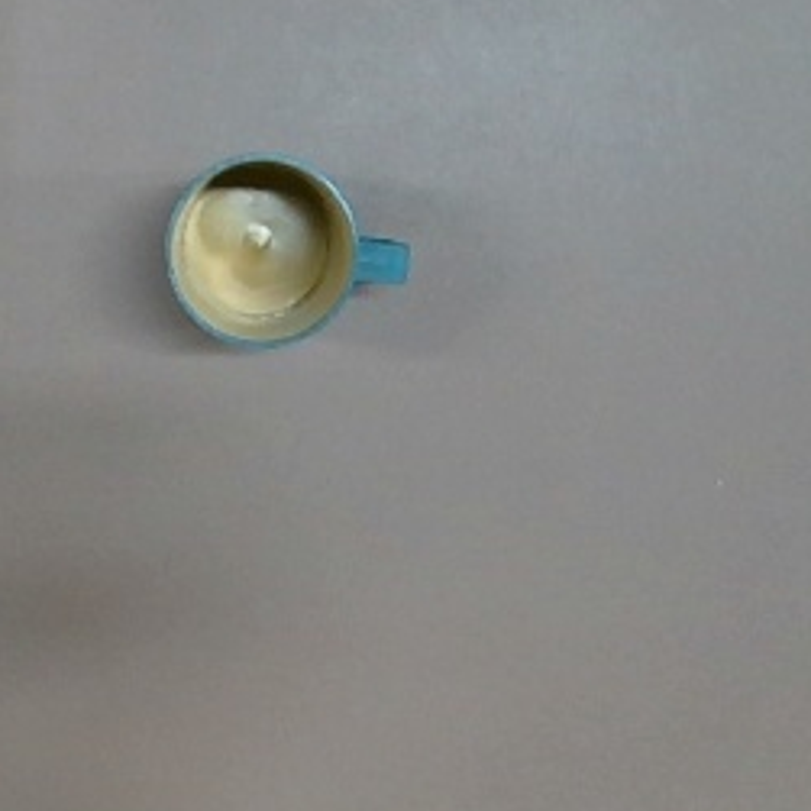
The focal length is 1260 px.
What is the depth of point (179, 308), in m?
0.63
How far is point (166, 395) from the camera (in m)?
0.64
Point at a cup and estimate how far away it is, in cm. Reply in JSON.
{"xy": [269, 256], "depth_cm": 61.8}
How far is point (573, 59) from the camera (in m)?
0.60
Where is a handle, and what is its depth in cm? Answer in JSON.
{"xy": [386, 260], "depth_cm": 60.9}
